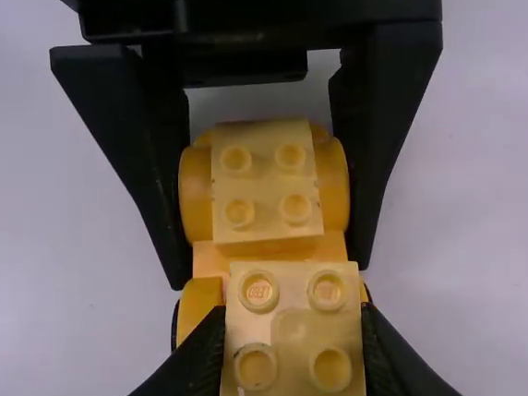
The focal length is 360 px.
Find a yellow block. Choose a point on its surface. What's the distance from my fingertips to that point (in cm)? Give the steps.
Where the fingertips would meet: at (292, 325), depth ~ 9.5 cm
Yellow block: at (267, 180), depth ~ 10.9 cm
Forward = object depth - fingertip depth = 10.9 - 9.5 = 1.4 cm
Right of the fingertips ~ -0.8 cm
Down from the fingertips ~ -3.8 cm
Total distance = sqrt(forward**2 + right**2 + down**2) = sqrt(1.4**2 + (-0.8)**2 + (-3.8)**2) = 4.1 cm
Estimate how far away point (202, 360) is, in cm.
6.7
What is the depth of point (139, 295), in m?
0.136
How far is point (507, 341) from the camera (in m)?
0.128
